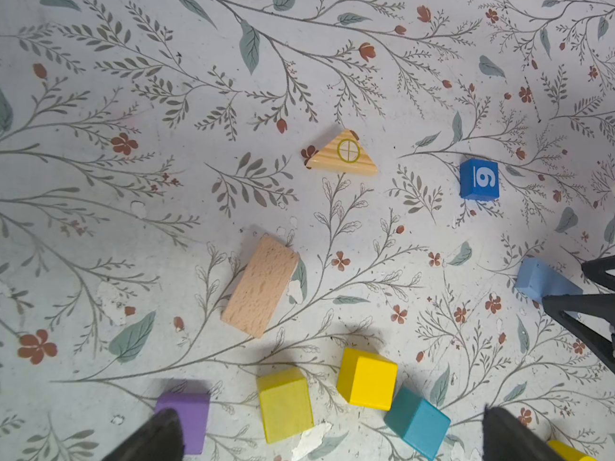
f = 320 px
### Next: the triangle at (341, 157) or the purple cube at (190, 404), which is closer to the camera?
The purple cube.

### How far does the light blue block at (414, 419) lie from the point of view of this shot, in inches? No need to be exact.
9 inches.

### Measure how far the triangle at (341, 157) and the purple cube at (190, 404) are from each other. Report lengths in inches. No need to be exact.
7 inches.

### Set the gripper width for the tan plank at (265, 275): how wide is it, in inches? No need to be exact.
1 inch.

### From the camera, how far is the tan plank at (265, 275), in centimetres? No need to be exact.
22 centimetres.

